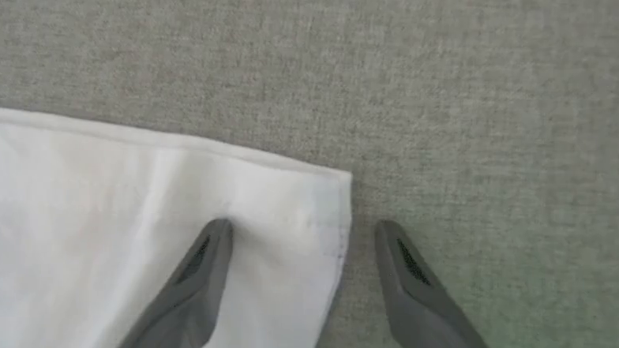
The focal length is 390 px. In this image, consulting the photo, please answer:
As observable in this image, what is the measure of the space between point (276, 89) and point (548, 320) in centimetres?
10.0

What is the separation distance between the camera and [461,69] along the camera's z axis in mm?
114

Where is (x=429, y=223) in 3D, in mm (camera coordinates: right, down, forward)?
(34, 14, 109)

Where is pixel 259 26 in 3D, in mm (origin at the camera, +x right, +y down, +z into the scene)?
(-16, -47, 123)

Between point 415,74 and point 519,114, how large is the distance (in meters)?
0.031

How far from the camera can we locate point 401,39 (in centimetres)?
11.7

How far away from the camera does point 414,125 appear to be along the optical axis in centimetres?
11.4

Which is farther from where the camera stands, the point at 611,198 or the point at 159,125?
the point at 159,125

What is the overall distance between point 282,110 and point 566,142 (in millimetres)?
81

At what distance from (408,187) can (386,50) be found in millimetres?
42

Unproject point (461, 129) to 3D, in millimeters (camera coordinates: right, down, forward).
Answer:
(43, -13, 112)

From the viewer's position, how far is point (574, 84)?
10.9 cm

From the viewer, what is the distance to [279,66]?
0.121 metres

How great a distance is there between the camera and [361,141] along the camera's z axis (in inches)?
4.52

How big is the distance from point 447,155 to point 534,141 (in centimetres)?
2.4

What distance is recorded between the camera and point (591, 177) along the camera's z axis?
10.5 cm

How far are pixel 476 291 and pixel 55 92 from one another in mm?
147

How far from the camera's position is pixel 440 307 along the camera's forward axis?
0.079m

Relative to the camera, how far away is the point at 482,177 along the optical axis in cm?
10.9
